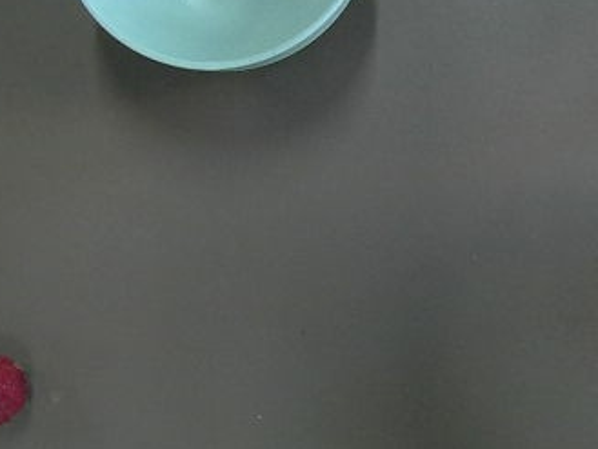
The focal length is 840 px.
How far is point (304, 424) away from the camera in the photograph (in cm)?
39.3

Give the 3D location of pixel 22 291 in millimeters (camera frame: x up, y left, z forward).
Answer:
(-32, 131, 426)

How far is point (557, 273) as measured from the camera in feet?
1.216

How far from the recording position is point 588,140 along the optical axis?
37.1cm

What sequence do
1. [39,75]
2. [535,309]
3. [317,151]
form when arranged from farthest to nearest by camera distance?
[39,75]
[317,151]
[535,309]

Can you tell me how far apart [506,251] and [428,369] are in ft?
0.213

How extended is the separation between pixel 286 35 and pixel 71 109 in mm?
115

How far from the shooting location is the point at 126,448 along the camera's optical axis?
0.411 m

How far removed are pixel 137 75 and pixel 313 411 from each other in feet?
0.595

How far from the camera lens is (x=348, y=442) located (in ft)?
1.274

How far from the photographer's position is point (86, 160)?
422 millimetres

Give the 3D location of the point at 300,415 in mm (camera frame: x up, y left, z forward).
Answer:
(-89, -1, 394)

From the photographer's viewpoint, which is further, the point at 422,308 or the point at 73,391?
the point at 73,391

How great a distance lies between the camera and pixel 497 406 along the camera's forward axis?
0.374 meters

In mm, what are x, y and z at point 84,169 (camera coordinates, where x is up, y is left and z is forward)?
(26, 102, 422)

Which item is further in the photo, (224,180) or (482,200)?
(224,180)

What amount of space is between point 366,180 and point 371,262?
1.51 inches

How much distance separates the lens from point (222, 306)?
40.4 cm

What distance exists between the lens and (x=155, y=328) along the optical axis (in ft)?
1.347

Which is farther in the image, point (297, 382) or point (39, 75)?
point (39, 75)

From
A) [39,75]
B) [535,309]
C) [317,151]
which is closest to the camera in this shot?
[535,309]

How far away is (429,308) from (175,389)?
126 mm

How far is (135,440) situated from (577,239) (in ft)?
0.744
